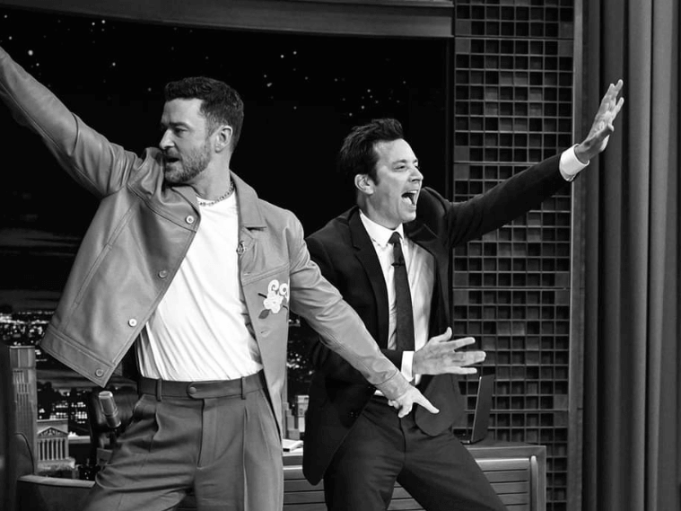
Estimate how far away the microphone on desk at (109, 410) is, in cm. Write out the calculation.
Edges: (103, 390), (116, 429)
Actual size: about 14.1 cm
Size in the image = sqrt((116 - 103)^2 + (429 - 390)^2) = 41 px
Focal length: about 2140 px
Depth = focal length * actual size / size in the image = 2140 * 14.1 / 41 = 736.0 cm
